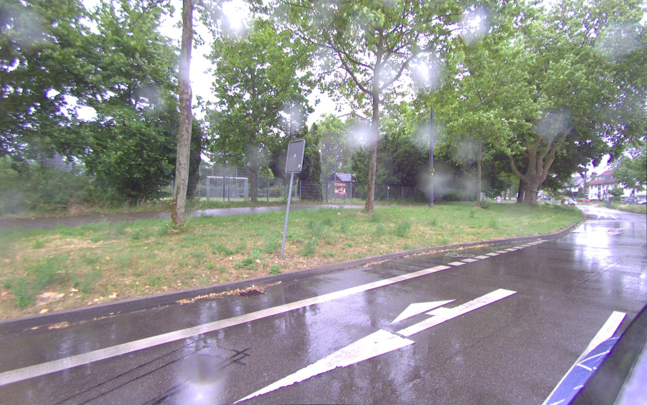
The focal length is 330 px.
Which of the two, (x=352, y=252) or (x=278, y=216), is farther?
(x=278, y=216)

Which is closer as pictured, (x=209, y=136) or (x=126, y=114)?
(x=126, y=114)

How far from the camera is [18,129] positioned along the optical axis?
45.1 feet

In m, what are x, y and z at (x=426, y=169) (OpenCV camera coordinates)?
(10.13, -2.65, 31.68)

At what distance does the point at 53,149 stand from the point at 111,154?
195cm

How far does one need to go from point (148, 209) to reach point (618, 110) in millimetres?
30639

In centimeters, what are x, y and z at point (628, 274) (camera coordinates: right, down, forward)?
(622, 146, 672)

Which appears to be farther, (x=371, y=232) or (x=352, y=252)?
(x=371, y=232)

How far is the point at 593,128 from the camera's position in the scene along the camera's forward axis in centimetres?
3016

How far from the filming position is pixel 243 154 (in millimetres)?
21307

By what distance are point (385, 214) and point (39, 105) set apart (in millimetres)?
14578

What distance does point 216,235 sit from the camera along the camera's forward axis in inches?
302

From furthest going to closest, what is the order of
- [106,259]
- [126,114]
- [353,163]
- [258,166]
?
[353,163] > [258,166] > [126,114] > [106,259]

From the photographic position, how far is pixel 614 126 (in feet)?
80.1

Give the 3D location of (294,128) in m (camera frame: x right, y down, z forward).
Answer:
(-1.55, -4.19, 20.87)

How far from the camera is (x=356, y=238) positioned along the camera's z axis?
9511 millimetres

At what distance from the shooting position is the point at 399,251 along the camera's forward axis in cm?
884

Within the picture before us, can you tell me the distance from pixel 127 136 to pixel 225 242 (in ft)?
30.3

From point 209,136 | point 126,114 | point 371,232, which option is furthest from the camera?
point 209,136

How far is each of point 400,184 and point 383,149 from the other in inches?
140

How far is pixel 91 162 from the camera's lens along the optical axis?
13.7 meters

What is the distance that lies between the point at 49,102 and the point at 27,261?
1104cm

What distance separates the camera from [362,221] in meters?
12.4
